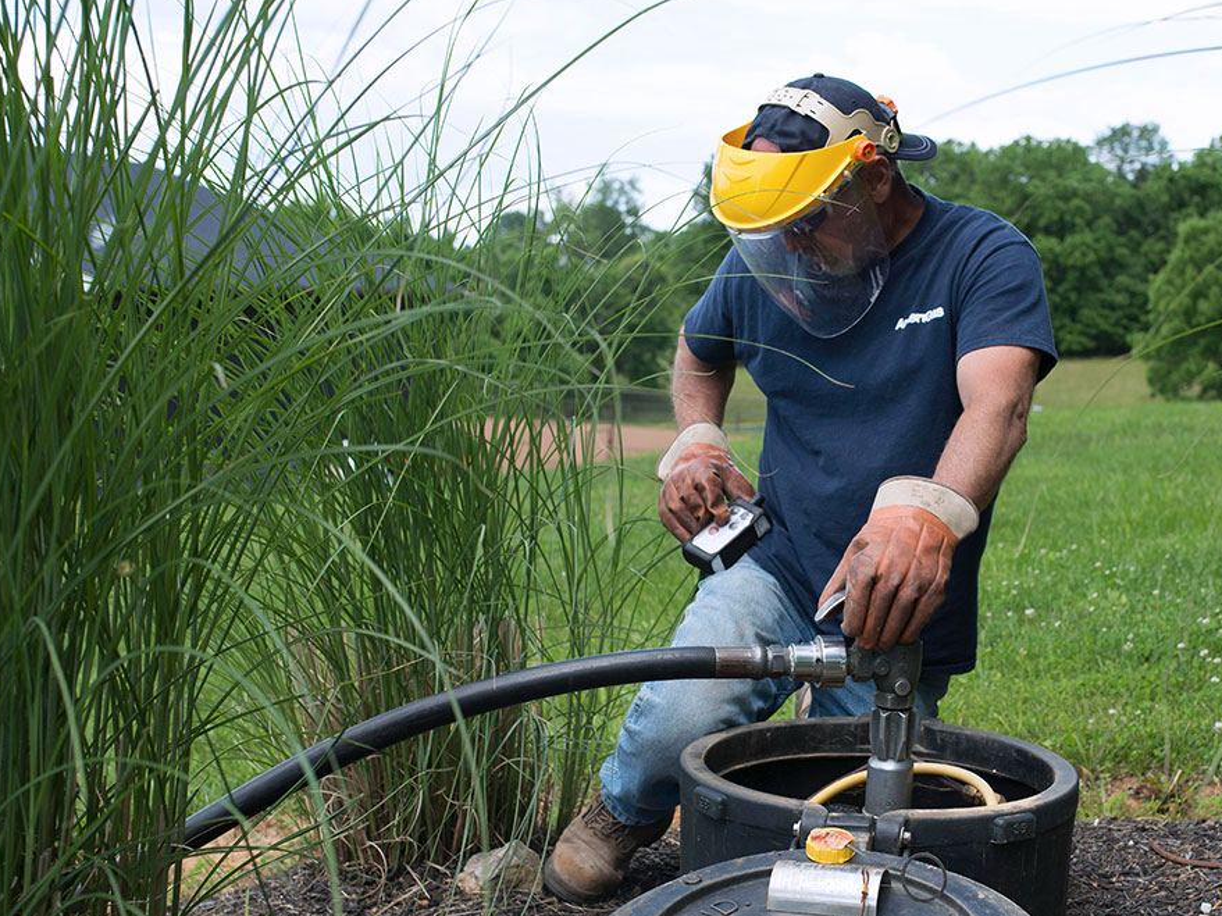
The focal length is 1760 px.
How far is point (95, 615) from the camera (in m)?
1.53
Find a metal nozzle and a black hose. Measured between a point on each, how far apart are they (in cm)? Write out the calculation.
Metal nozzle: pixel (788, 663), depth: about 218.2 cm
Black hose: pixel (446, 715), depth: about 200.8 cm
Gap across the image: about 38.8 cm
Depth gap = 218.2 - 200.8 = 17.4 cm
Straight-line distance = sqrt(gap across the image^2 + depth gap^2) = sqrt(38.8^2 + 17.4^2) = 42.5 cm
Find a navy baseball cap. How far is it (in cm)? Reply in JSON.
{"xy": [816, 131], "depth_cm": 245.5}
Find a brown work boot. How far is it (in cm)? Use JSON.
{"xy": [595, 852], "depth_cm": 250.2}
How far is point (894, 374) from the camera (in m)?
2.69
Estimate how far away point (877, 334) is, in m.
2.71
